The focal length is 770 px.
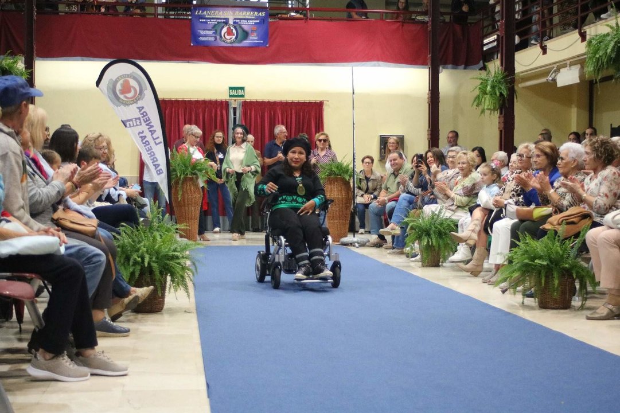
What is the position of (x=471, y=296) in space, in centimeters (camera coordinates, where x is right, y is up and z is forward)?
(115, -64, 551)

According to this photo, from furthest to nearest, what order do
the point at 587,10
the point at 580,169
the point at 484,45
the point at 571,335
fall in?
the point at 484,45, the point at 587,10, the point at 580,169, the point at 571,335

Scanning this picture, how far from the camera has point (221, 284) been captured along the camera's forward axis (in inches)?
240

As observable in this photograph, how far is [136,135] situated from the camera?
620 cm

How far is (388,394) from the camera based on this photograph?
2943 mm

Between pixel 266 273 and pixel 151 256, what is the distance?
5.42 ft

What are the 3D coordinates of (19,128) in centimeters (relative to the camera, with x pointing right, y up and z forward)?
(-126, 34, 334)

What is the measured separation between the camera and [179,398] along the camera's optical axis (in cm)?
291

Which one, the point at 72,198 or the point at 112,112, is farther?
the point at 112,112

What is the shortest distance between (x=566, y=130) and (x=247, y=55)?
5.64m

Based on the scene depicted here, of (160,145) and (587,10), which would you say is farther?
(587,10)

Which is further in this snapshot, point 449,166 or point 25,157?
point 449,166

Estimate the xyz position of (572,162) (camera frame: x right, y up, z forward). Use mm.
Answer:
(1818, 308, 5336)

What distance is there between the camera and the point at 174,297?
548cm

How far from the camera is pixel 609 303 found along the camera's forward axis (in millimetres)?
4598

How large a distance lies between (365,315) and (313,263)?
1.11 m

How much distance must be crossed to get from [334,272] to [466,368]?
2.56 meters

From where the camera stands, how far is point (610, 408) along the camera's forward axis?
2770 millimetres

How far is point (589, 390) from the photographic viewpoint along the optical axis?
3008 mm

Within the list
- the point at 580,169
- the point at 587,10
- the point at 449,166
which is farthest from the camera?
the point at 587,10

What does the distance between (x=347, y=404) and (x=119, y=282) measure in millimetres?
1904

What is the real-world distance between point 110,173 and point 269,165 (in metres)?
6.35

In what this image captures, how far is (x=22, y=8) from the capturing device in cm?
1237
